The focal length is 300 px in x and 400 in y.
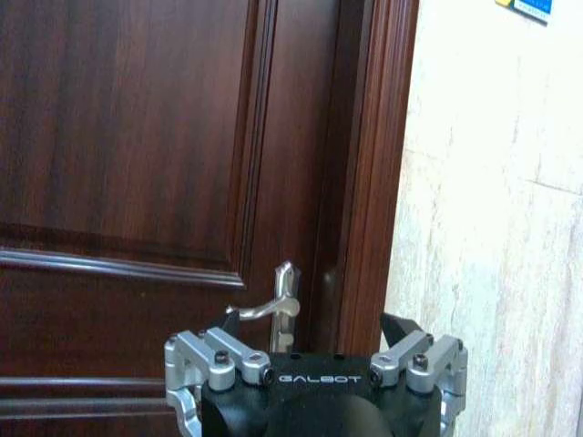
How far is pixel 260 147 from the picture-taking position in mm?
491

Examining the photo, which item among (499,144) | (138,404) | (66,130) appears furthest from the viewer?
(499,144)

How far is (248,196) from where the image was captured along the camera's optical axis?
0.49 m

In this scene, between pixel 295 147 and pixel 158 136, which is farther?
pixel 295 147

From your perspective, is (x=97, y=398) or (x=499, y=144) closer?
(x=97, y=398)

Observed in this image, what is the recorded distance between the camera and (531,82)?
51.7 centimetres

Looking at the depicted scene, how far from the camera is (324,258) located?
0.49 meters

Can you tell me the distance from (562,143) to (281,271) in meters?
0.54

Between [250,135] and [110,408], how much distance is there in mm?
384

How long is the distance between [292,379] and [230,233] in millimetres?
376

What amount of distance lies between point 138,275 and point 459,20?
58.4 centimetres

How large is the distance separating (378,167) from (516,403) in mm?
433

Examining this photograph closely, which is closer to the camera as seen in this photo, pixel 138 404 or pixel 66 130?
pixel 66 130

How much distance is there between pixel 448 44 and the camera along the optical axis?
1.541 ft

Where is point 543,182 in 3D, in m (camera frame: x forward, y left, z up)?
(0.534, -0.445, 0.047)

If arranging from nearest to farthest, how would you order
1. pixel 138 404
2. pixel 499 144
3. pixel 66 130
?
pixel 66 130, pixel 138 404, pixel 499 144

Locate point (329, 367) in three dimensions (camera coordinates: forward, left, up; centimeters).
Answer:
(13.2, -1.5, -5.0)

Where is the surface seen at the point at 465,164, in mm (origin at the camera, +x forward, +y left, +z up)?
(487, -279, 66)

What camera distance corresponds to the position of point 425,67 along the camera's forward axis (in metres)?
0.46

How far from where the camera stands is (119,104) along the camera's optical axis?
1.423 ft

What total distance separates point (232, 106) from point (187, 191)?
0.12 meters

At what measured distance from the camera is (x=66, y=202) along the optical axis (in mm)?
420

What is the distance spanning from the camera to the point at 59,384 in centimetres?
42.6
